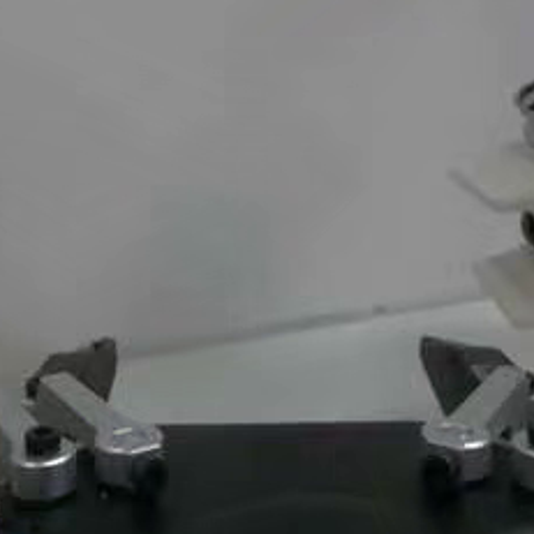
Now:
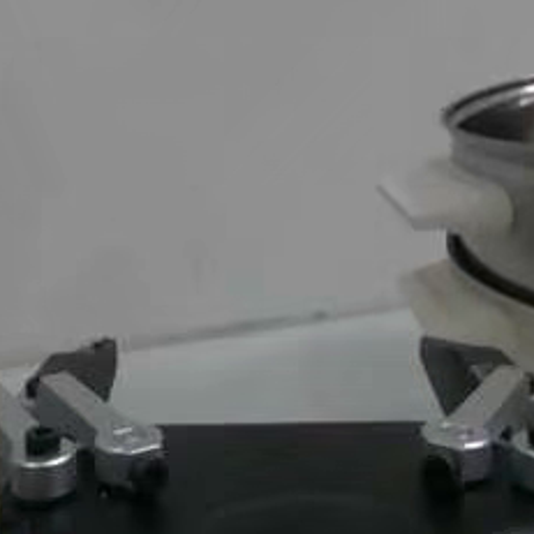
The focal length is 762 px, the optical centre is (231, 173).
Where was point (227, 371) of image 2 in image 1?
[292, 364]
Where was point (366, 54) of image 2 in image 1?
[423, 41]
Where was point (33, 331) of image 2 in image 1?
[97, 329]
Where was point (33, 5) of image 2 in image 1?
[88, 6]
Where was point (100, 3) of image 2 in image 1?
[154, 1]
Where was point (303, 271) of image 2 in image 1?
[365, 263]
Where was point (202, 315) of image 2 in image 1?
[263, 309]
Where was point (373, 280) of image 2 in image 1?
[435, 271]
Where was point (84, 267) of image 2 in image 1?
[145, 264]
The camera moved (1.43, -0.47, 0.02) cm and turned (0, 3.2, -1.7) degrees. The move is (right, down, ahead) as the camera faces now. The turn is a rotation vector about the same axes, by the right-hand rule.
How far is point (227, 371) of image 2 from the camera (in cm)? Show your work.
Same point in image 1: (292, 364)
Lens distortion: small
With the camera's turn undone = (292, 364) rotated by (0, -3.2, 1.7) degrees = (244, 365)
Disparity in x = 244 - 227 = 17 px
Pixels from centre = 244 - 231 = 13 px
Depth = (focal length * move right - pixels from centre * move ahead) / disparity = (762 * 1.43 - 13 * 0.02) / 17 = (1089.66 - 0.26) / 17 = 1089.4 / 17 = 64.1 cm
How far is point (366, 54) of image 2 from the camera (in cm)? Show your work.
Same point in image 1: (423, 41)
Lens distortion: small
With the camera's turn undone = (423, 41) rotated by (0, -3.2, 1.7) degrees = (382, 48)
Disparity in x = 382 - 366 = 16 px
Pixels from centre = 382 - 231 = 151 px
Depth = (focal length * move right - pixels from centre * move ahead) / disparity = (762 * 1.43 - 151 * 0.02) / 16 = (1089.66 - 3.02) / 16 = 1086.64 / 16 = 67.9 cm
